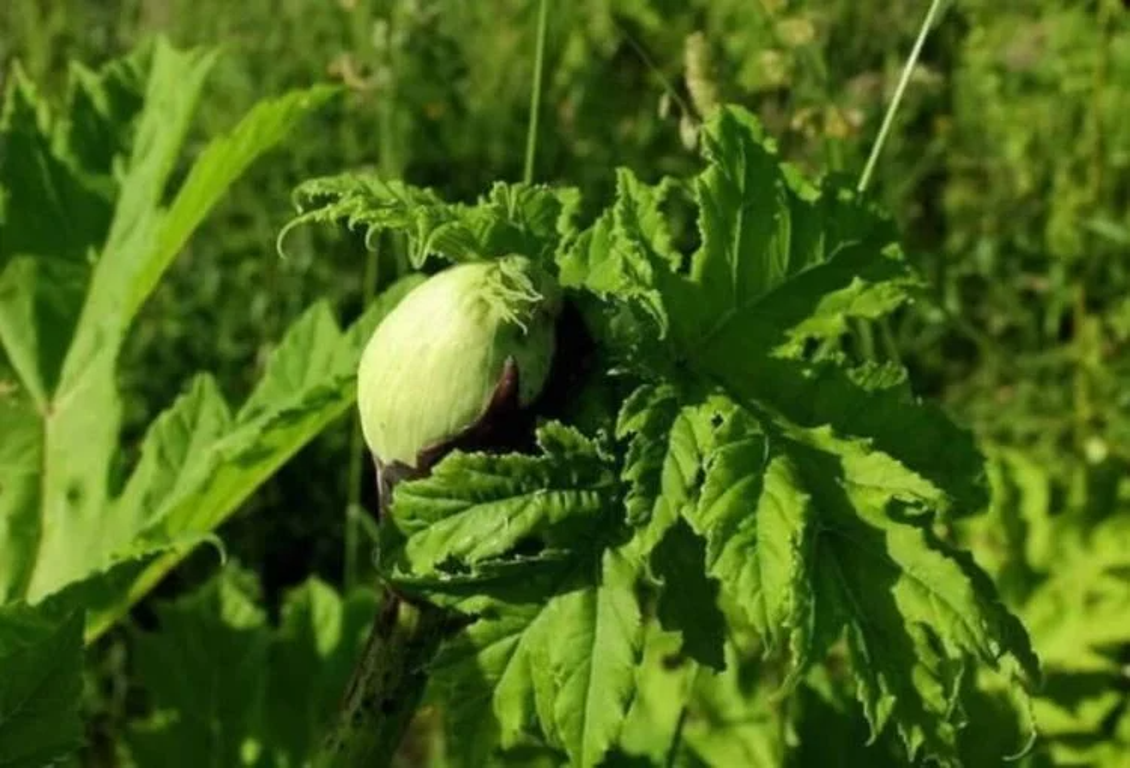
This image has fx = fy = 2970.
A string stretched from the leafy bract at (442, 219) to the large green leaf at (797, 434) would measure 12.3 cm.
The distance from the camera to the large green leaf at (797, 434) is 86.0 cm.
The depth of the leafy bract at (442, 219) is 82.7 cm.
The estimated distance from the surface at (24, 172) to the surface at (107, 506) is 13.6 cm.
